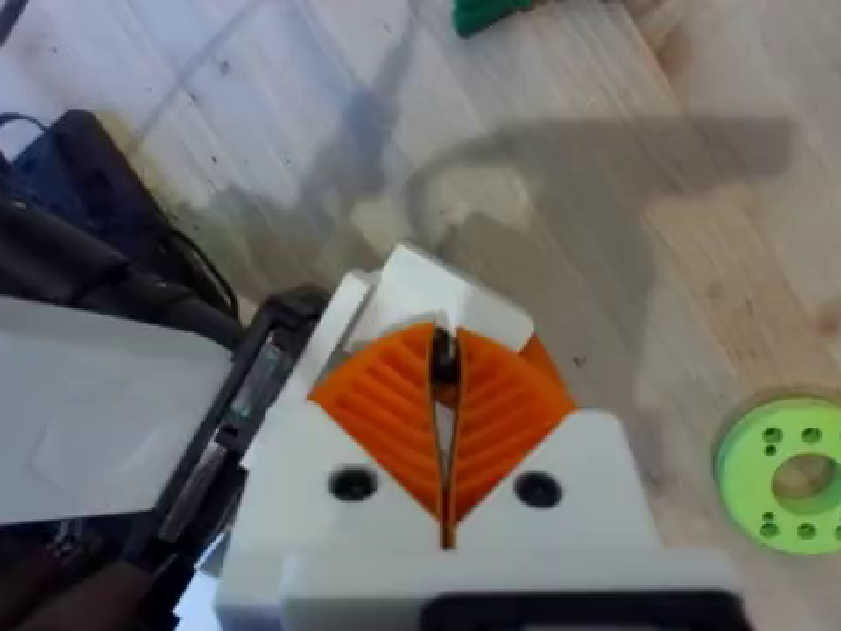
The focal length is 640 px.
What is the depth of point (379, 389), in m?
0.14
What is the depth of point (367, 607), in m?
0.09
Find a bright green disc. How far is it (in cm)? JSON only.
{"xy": [801, 426], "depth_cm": 34.4}
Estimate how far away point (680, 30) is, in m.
0.33
